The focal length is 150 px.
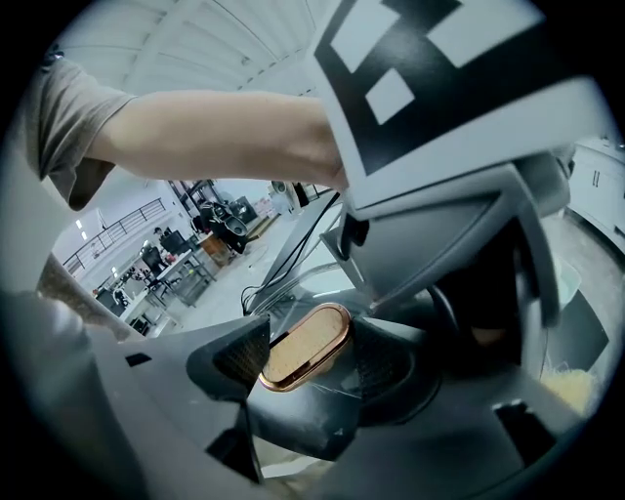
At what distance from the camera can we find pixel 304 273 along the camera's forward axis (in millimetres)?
253

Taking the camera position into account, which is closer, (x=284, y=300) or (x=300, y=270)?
(x=284, y=300)

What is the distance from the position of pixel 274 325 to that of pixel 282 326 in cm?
1.5

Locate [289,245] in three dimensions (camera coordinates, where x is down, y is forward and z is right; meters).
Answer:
(-0.005, 0.433, -0.065)

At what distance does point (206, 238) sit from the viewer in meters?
2.935

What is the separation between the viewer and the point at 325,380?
0.114m

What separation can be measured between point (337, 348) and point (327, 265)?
0.170 metres

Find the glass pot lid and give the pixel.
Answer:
(292,282)

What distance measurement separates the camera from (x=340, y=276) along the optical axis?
0.223m

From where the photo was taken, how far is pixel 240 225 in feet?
10.280

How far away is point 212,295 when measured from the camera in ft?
7.282

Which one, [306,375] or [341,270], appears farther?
[341,270]

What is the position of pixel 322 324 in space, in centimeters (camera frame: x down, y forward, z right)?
(5.4, 9.5, 0.8)

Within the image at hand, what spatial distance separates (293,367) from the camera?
0.076 m

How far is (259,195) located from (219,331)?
16.561 ft

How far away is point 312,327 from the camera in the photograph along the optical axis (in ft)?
0.313

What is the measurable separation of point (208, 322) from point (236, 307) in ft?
1.729

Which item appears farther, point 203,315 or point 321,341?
point 203,315
